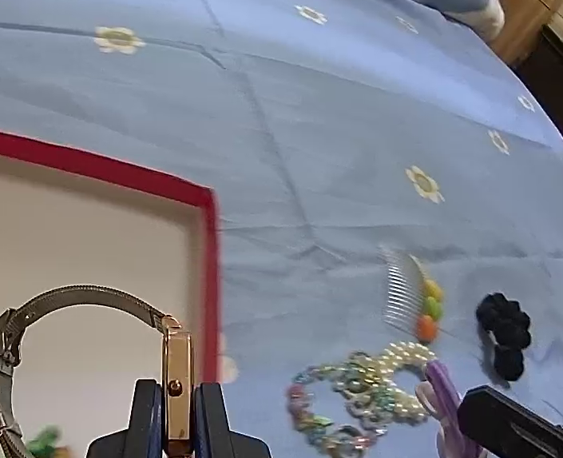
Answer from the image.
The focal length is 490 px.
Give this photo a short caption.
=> Gripper holding a watch above a box
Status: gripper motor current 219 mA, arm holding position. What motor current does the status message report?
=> 219 mA
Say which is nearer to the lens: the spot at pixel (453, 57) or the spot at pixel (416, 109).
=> spot at pixel (416, 109)
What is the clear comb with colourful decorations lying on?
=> The comb is lying on the blue cloth with flowers.
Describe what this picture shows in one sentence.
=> A gripper holds a gold-coloured watch over a white box with a red rim, with beaded jewellery and hair accessories lying nearby on a blue flowered cloth.
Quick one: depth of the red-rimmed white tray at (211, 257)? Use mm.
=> 273
